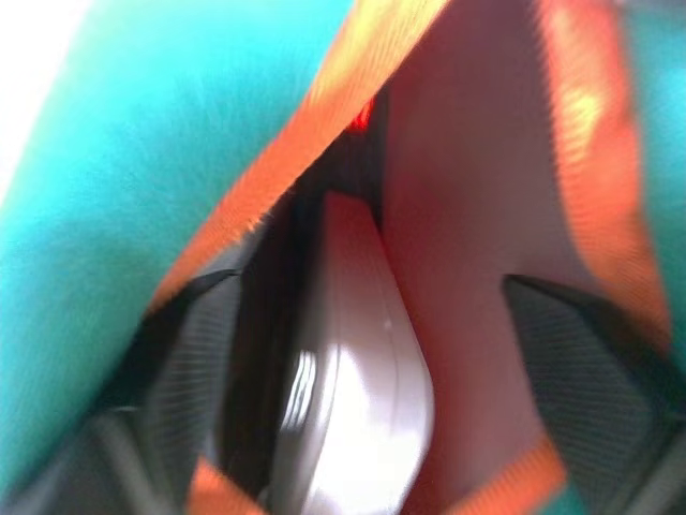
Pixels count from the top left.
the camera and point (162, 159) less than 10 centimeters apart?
yes
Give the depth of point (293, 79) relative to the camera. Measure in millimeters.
70 millimeters
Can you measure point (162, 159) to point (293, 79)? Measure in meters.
0.025 meters
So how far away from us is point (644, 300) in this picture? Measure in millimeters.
74 millimeters
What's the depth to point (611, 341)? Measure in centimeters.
6.9 centimeters
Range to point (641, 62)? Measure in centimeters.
6.9 centimeters
